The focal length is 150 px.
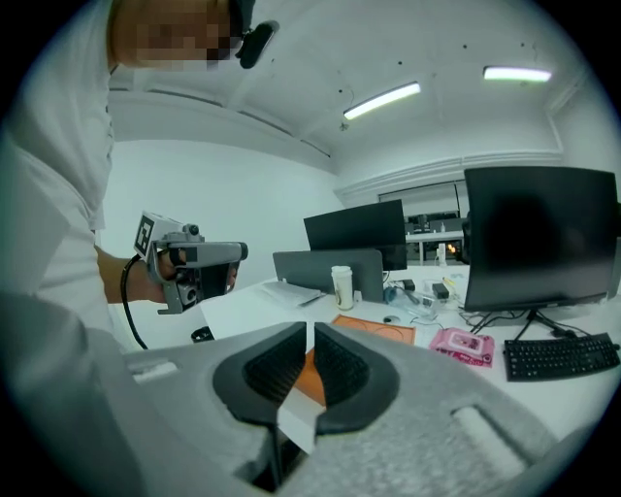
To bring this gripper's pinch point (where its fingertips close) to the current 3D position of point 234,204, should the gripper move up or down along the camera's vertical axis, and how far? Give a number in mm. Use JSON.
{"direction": "up", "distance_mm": 598}

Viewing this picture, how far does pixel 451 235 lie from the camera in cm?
222.6

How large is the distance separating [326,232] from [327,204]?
2408mm

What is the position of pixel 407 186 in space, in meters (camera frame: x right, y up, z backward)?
(2.101, 1.396, -2.888)

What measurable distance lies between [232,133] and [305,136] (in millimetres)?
1610

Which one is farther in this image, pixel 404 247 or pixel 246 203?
pixel 246 203

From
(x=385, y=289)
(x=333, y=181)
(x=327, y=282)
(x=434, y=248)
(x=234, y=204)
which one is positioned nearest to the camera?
(x=385, y=289)

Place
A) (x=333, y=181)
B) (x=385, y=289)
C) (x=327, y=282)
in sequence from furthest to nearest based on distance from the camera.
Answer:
(x=333, y=181), (x=327, y=282), (x=385, y=289)

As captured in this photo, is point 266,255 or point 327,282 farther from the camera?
point 266,255

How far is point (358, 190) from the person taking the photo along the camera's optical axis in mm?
3410

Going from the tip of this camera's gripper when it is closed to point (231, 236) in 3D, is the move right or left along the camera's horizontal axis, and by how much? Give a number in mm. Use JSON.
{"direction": "left", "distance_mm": 987}

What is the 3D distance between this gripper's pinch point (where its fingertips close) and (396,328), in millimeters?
389

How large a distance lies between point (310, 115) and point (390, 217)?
294.3 cm

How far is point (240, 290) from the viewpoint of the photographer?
1.048 meters

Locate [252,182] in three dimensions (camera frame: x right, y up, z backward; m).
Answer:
(-0.877, 0.916, -1.876)

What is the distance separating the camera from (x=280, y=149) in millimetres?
2346

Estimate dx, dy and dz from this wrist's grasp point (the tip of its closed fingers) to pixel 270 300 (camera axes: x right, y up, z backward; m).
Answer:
(-0.263, -0.264, -0.729)

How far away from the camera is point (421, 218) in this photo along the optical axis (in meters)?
2.968

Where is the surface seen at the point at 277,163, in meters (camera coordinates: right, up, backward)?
(-0.632, 1.440, -2.260)

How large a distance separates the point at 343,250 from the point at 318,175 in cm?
290.0

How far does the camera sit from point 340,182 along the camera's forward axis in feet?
12.060

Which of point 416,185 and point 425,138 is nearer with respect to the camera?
point 425,138

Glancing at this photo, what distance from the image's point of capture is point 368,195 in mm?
3426

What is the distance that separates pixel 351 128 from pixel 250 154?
7.727 ft

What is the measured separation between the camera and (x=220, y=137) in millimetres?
1531

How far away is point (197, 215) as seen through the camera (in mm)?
1324

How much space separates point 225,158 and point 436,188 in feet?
13.249
